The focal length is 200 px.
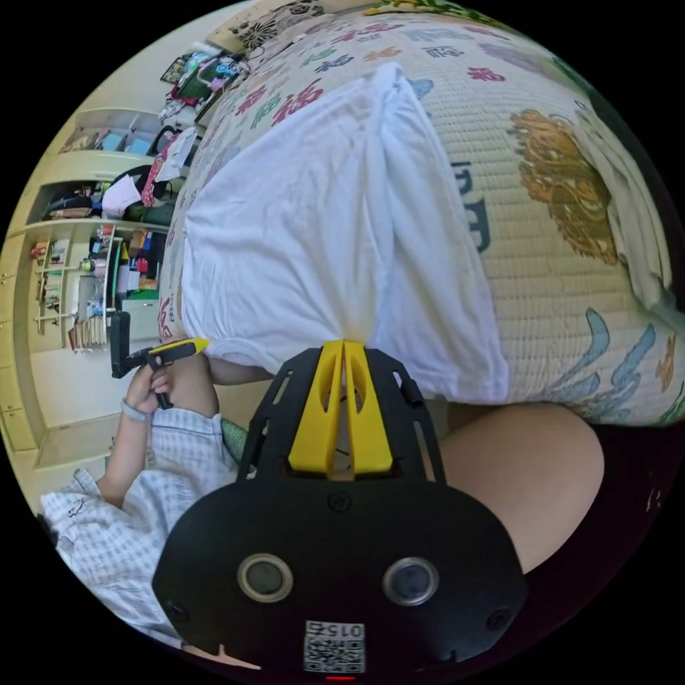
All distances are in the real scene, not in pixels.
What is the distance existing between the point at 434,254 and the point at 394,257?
3.1cm

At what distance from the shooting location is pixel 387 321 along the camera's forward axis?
0.501 feet

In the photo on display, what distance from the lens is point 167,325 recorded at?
470 millimetres

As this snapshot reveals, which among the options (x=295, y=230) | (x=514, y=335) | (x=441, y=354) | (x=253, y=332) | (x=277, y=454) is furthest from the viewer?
(x=253, y=332)

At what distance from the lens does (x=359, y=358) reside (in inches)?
4.10

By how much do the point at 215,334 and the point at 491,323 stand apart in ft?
1.17

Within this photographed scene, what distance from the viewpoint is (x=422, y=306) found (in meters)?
0.14

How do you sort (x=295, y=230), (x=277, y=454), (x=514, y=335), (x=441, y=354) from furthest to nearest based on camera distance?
(x=295, y=230)
(x=441, y=354)
(x=514, y=335)
(x=277, y=454)

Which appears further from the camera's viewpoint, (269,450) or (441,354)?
(441,354)

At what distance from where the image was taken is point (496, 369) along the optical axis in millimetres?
120

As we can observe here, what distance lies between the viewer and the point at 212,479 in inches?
9.36

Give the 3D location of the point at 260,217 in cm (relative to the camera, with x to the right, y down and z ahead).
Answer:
(-10.7, -16.6, 20.6)

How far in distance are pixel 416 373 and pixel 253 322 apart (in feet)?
0.63

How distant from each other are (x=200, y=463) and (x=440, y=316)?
15.69 inches

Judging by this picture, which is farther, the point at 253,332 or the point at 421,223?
the point at 253,332

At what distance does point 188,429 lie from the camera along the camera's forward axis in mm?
297

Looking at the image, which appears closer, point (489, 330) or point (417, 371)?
point (489, 330)

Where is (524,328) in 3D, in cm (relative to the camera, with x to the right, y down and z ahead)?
(11.9, -1.4, 10.0)

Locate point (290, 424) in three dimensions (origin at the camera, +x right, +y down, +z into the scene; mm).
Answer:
(-21, 28, 71)

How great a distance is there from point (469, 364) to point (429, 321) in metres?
0.04

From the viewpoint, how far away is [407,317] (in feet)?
0.47

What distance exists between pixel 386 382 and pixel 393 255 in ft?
0.34

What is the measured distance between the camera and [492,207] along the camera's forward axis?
0.310ft
